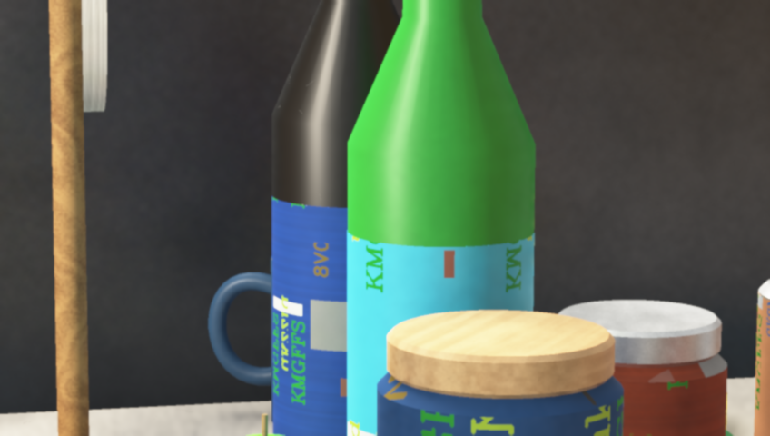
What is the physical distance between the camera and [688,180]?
1.41 meters

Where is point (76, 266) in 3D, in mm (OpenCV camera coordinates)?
(-143, 22, 1032)

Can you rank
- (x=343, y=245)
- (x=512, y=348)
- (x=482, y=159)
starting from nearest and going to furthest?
(x=512, y=348)
(x=482, y=159)
(x=343, y=245)

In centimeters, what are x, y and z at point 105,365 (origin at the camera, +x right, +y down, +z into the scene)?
(-16.9, 8.9, 134.9)

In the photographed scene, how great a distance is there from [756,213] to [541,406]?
69.3 cm

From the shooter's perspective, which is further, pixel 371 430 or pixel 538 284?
pixel 538 284

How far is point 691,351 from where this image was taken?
0.91 metres

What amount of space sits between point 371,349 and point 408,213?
5.9 centimetres

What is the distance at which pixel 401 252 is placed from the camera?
87.6 cm

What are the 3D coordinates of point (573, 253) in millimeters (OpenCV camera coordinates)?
(118, 23, 1401)

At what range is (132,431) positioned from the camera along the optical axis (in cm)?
117.9

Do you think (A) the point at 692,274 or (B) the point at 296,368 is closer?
(B) the point at 296,368

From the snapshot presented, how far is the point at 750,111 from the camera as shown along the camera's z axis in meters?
1.41

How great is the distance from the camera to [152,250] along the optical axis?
1.34 metres

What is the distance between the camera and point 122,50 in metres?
1.32

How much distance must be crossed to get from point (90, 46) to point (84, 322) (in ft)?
0.52

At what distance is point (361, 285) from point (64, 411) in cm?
21.5

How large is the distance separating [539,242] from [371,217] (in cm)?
52.3

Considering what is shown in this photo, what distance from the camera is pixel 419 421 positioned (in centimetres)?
76.6

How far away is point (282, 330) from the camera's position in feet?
3.26

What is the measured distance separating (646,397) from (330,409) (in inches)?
5.95

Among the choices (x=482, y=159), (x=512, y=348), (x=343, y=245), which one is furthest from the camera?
(x=343, y=245)
